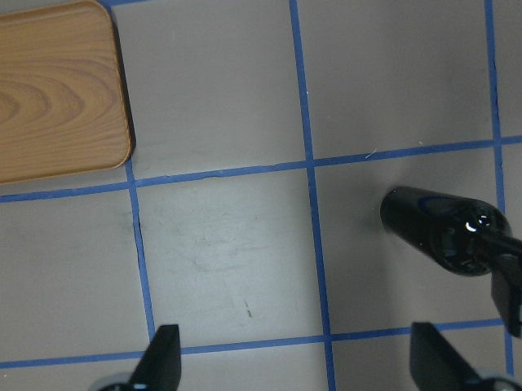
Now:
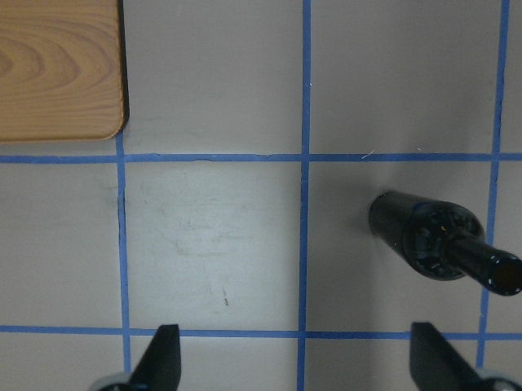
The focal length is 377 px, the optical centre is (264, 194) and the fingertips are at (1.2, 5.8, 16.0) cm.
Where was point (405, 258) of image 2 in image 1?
[432, 256]
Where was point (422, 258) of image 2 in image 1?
[450, 256]
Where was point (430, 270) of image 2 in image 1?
[458, 267]
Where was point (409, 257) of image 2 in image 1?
[437, 256]
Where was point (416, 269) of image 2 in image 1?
[443, 265]
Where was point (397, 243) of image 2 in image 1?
[423, 243]
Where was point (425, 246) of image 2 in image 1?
[452, 244]
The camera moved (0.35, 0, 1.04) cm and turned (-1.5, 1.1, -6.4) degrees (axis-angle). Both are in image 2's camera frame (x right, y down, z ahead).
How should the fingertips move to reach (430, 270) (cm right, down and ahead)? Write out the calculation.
Match in image 1: (458, 267)
Lens distortion: small
With the camera's turn undone = (458, 267) rotated by (1.5, -1.1, 6.4) degrees = (439, 277)
Disparity in x = 439 − 430 = 9 px, too small to triangulate
Estimated depth ≈ 33.0 cm
Right of the camera = (x − centre x) × depth ÷ focal length = (430 − 264) × 33.0 ÷ 377 = 14.5 cm
Down from the camera = (y − centre y) × depth ÷ focal length = (270 − 194) × 33.0 ÷ 377 = 6.7 cm
From the fingertips = (right, down, depth) − fingertips = (14.5, 6.7, 33.0) − (1.2, 5.8, 16.0) = (13.3, 0.9, 17.0) cm
Between the fingers? no
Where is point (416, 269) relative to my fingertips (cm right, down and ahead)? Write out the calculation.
Match in image 1: (443, 265)
Lens distortion: small
With the camera's turn undone = (443, 265) rotated by (1.5, -1.1, 6.4) degrees = (425, 273)
Disparity in x = 425 − 416 = 9 px, too small to triangulate
Estimated depth ≈ 34.1 cm
Right of the camera = (x − centre x) × depth ÷ focal length = (416 − 264) × 34.1 ÷ 377 = 13.7 cm
Down from the camera = (y − centre y) × depth ÷ focal length = (269 − 194) × 34.1 ÷ 377 = 6.8 cm
From the fingertips = (right, down, depth) − fingertips = (13.7, 6.8, 34.1) − (1.2, 5.8, 16.0) = (12.5, 1.0, 18.1) cm
Between the fingers? no
